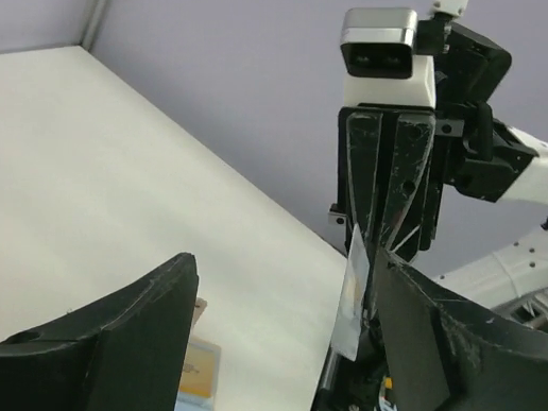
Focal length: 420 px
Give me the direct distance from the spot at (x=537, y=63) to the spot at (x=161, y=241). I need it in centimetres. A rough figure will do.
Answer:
66 centimetres
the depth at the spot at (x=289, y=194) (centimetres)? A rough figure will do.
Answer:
89 centimetres
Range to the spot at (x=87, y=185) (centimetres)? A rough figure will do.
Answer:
59 centimetres
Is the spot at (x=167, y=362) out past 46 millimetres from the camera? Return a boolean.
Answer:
true
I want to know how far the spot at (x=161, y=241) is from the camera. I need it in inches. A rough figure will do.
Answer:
23 inches
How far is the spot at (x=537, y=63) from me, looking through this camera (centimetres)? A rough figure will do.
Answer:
66 centimetres
